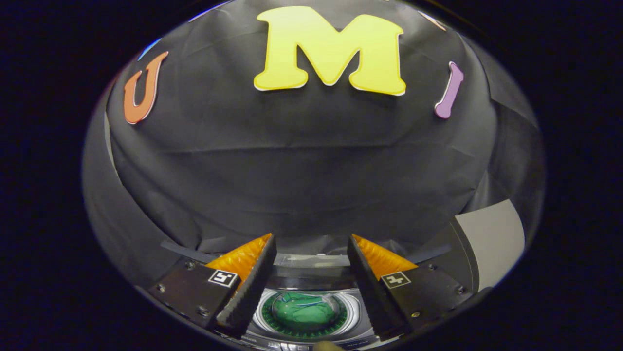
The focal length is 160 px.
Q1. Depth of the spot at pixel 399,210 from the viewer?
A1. Roughly 56.2 centimetres

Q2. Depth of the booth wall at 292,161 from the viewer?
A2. Roughly 39.0 centimetres

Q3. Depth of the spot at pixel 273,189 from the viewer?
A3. Roughly 44.2 centimetres

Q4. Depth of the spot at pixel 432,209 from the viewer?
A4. Roughly 58.2 centimetres

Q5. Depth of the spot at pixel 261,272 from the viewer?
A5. Roughly 8.6 centimetres

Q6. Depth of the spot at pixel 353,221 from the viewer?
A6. Roughly 55.6 centimetres

